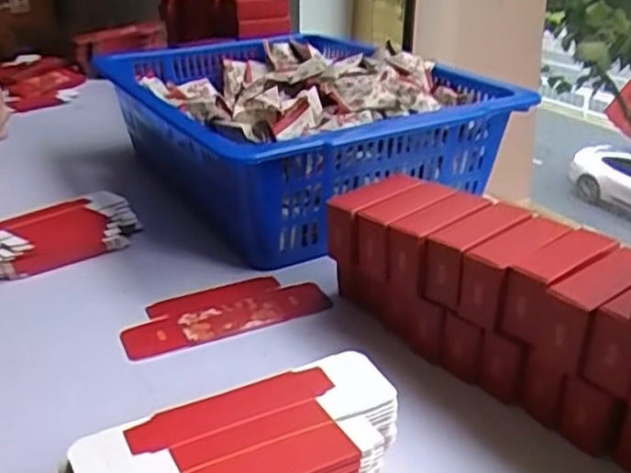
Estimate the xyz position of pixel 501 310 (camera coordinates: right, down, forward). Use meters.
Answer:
(0.126, 0.050, 0.452)

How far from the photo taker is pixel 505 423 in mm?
456

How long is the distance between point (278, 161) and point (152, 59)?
386mm

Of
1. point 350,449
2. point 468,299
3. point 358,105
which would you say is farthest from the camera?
point 358,105

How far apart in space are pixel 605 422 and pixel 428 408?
11.2 cm

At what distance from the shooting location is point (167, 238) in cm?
69.2

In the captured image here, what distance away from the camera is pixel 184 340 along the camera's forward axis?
0.518 metres

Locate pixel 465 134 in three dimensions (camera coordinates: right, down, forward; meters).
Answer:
(0.158, -0.108, 0.703)

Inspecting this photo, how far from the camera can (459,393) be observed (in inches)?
18.93

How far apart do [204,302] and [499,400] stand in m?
0.248

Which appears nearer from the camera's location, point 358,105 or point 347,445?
point 347,445

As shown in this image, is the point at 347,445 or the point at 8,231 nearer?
the point at 347,445

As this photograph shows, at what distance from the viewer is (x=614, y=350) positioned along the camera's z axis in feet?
1.300

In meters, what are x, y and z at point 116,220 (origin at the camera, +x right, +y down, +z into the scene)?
(-0.193, -0.016, 0.648)

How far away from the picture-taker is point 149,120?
0.745m

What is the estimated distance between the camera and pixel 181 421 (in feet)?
1.216

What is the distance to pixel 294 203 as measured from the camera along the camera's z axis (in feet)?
1.995

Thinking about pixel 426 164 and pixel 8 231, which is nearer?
pixel 8 231

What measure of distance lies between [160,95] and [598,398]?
566 mm

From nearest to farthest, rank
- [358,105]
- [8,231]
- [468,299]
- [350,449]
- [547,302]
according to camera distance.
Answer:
[350,449]
[547,302]
[468,299]
[8,231]
[358,105]

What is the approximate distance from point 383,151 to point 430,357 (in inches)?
8.79

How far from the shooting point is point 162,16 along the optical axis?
1.092 metres

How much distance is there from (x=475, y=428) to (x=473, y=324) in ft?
0.232
